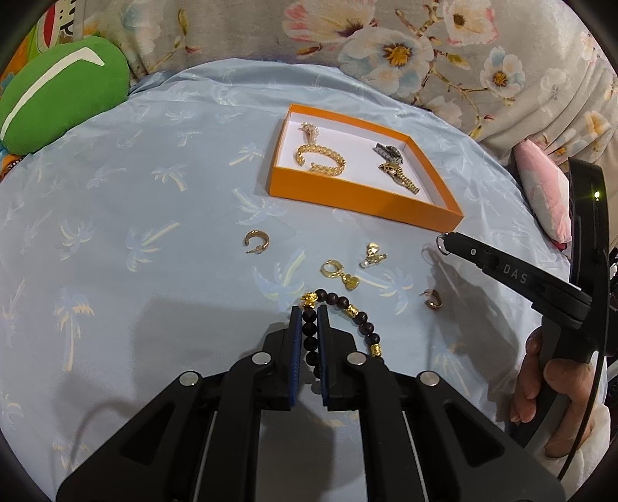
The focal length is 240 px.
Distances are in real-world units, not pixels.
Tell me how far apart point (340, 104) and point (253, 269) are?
0.380 m

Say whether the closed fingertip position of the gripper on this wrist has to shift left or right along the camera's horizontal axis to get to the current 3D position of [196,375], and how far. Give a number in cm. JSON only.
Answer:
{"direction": "left", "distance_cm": 3.6}

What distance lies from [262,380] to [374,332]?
0.090 meters

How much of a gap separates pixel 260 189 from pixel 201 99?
0.950ft

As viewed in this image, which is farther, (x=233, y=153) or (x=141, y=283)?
(x=233, y=153)

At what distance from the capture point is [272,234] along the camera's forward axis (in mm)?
179

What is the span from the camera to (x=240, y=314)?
0.433 ft

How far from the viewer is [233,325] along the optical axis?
0.127 meters

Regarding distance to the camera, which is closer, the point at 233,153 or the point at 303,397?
the point at 303,397

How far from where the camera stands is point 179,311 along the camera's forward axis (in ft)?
0.400

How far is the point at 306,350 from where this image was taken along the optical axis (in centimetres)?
12.1

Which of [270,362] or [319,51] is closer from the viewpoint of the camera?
[270,362]

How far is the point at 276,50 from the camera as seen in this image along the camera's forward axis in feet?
1.231

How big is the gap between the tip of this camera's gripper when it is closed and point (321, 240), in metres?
0.071

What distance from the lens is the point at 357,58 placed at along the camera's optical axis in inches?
15.61

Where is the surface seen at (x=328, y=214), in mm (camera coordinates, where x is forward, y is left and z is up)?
(210, -18, 33)

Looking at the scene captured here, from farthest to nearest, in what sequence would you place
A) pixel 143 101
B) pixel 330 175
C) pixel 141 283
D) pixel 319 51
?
pixel 319 51 > pixel 143 101 > pixel 330 175 > pixel 141 283

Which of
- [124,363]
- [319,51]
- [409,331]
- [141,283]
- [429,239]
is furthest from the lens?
[319,51]

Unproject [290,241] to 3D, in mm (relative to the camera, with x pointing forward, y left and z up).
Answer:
(179, 14, 7)

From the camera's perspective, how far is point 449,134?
46.1 cm

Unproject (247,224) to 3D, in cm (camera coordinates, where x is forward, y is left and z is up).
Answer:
(18.0, 4.7, 2.0)

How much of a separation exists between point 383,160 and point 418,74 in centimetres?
34.7

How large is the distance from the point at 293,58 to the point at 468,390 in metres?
0.613

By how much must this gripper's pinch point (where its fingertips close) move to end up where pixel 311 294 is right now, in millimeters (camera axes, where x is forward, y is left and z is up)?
(16, -2, 7)

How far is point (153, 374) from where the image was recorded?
0.309ft

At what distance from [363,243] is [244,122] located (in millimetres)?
259

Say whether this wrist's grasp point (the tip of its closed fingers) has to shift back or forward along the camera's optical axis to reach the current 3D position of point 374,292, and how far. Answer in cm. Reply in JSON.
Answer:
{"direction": "forward", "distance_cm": 3.5}
